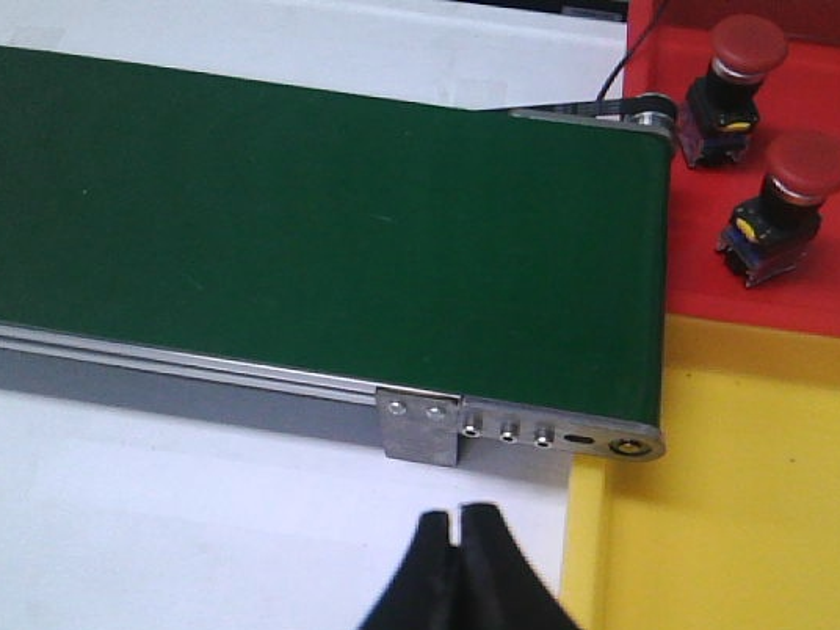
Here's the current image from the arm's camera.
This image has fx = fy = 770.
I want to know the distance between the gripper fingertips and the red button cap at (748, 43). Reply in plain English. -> Distance is 35.9 cm.
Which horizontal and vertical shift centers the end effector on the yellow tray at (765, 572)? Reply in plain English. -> It needs 13.1 cm to the right and 13.4 cm down.
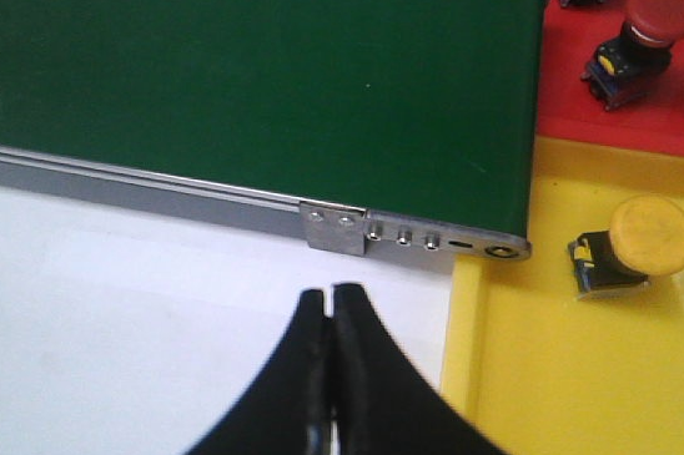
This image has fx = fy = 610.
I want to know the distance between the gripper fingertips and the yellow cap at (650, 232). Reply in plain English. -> Distance is 22.0 cm.
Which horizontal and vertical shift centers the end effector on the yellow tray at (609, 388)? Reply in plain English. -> It needs 14.5 cm to the right and 15.2 cm down.
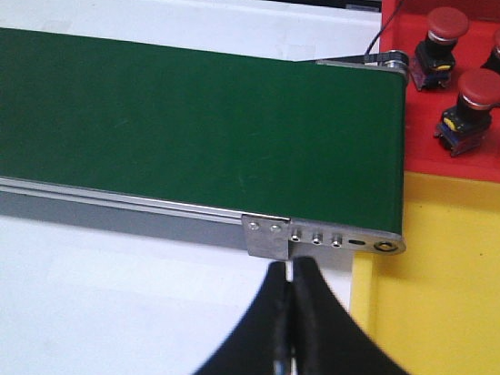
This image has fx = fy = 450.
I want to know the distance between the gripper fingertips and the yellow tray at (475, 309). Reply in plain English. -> Distance is 27.1 cm.
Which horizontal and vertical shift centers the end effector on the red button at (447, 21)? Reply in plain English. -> It needs 13.6 cm to the right and 5.6 cm up.
